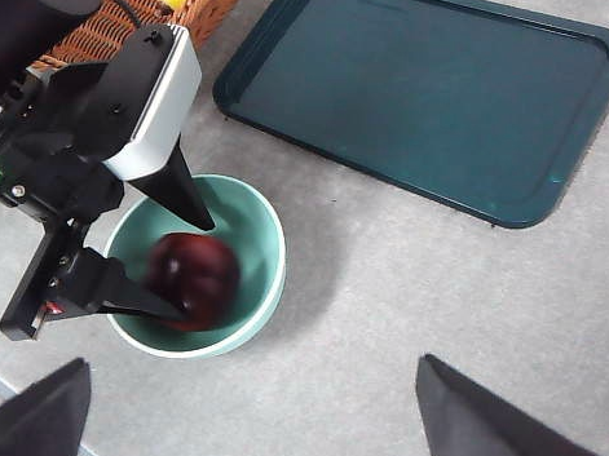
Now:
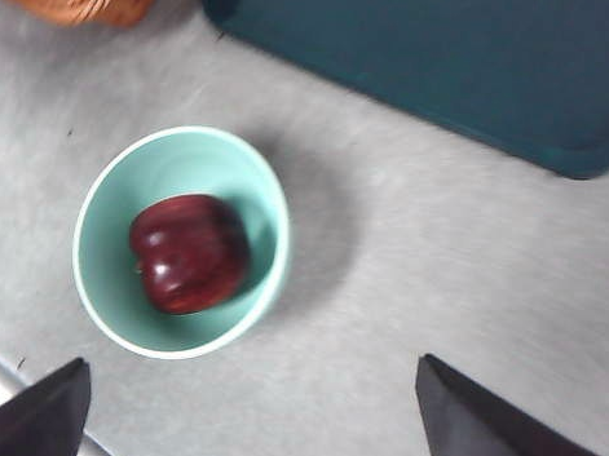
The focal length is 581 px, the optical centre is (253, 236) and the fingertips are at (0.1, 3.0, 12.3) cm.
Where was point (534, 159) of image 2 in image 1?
[478, 213]
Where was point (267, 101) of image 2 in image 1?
[263, 167]
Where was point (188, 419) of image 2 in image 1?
[186, 431]
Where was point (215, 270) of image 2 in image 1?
[218, 289]
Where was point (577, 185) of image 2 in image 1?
[511, 232]
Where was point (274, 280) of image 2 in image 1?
[268, 302]
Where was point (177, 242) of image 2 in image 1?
[187, 266]
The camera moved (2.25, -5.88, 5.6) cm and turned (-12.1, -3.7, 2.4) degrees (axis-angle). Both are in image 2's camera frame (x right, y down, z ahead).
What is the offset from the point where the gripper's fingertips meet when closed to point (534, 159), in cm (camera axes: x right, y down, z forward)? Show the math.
Same point in image 1: (478, 213)
Lens distortion: small
Without the rotation = (478, 213) rotated by (12.1, 3.7, -2.4) degrees = (527, 74)
Parallax in y = 74 - 159 = -85 px
Pixels from centre = 74 - 236 = -162 px
Depth = (focal length × move down - pixels from centre × move ahead) / parallax = (581 × (-5.88) - (-162) × 5.6) / (-85) = (-3416.28 - (-907.2)) / (-85) = -2509.08 / (-85) = 29.5 cm
Right of the camera = (x - centre x) × depth / focal length = (534 - 253) × 29.5 / 581 = 14.3 cm
Down from the camera = (y - centre y) × depth / focal length = (159 - 236) × 29.5 / 581 = -3.9 cm
From the fingertips = (right, down, depth) - fingertips = (14.3, -3.9, 29.5) - (0.1, 3.0, 12.3) = (14.2, -6.9, 17.2) cm
If I closed now, would that point be between the fingertips? no
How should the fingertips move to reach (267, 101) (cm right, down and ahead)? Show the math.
Same point in image 1: (263, 167)
Lens distortion: small
Without the rotation = (263, 167) rotated by (12.1, 3.7, -2.4) degrees = (296, 36)
Parallax in y = 36 - 101 = -65 px
Pixels from centre = 36 - 236 = -200 px
Depth = (focal length × move down - pixels from centre × move ahead) / parallax = (581 × (-5.88) - (-200) × 5.6) / (-65) = (-3416.28 - (-1120)) / (-65) = -2296.28 / (-65) = 35.3 cm
Right of the camera = (x - centre x) × depth / focal length = (267 - 253) × 35.3 / 581 = 0.9 cm
Down from the camera = (y - centre y) × depth / focal length = (101 - 236) × 35.3 / 581 = -8.2 cm
From the fingertips = (right, down, depth) - fingertips = (0.9, -8.2, 35.3) - (0.1, 3.0, 12.3) = (0.8, -11.2, 23.0) cm
If I closed now, would that point be between the fingertips? no
